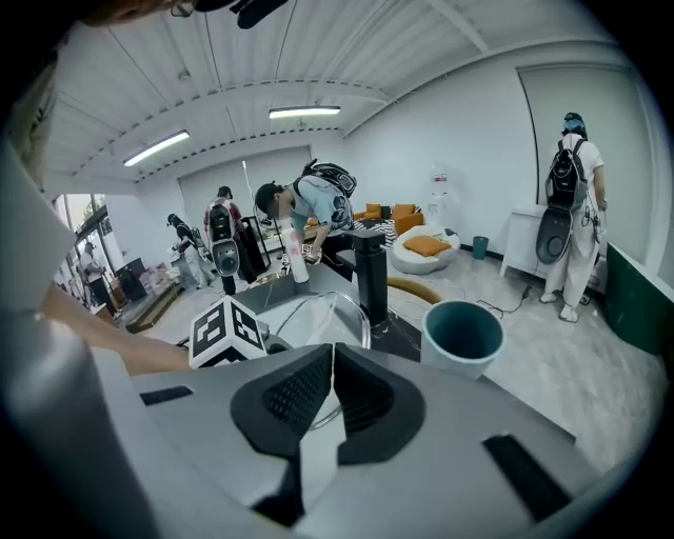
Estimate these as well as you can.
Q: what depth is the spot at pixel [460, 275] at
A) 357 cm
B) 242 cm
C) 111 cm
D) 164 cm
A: D)
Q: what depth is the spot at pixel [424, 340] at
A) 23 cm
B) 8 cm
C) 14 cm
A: C)
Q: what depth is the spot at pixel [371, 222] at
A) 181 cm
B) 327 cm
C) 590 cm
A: B)
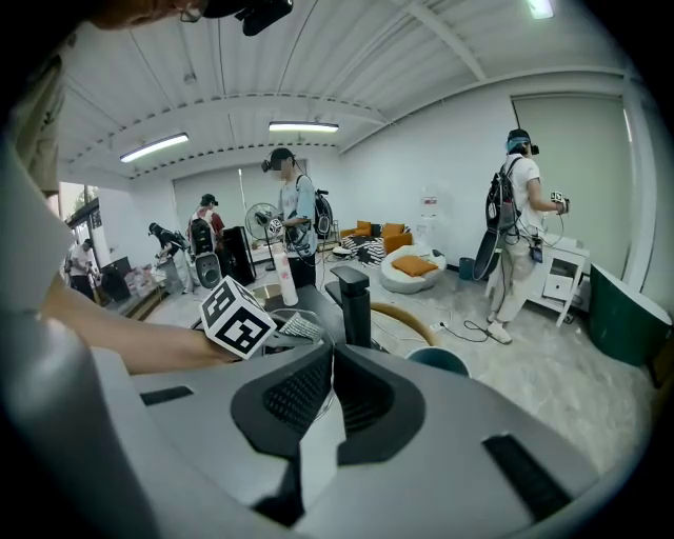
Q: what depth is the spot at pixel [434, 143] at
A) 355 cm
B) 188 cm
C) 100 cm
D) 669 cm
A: B)
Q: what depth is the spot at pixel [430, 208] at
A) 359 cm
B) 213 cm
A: B)
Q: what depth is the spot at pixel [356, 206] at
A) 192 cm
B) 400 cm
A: B)
